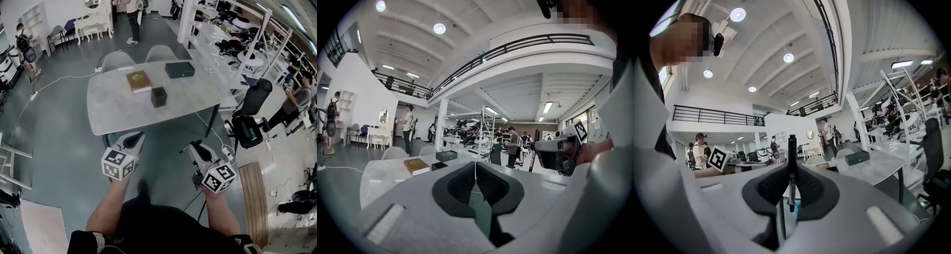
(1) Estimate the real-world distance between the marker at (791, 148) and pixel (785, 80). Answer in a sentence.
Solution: distance from the marker at (791, 148) to pixel (785, 80) is roughly 6.95m
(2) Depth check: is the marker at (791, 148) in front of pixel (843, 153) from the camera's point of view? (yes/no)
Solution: Yes.
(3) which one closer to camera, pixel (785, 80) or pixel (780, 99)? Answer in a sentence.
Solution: Weighing pixel (785, 80) against pixel (780, 99) for camera distance, the nearer is pixel (785, 80).
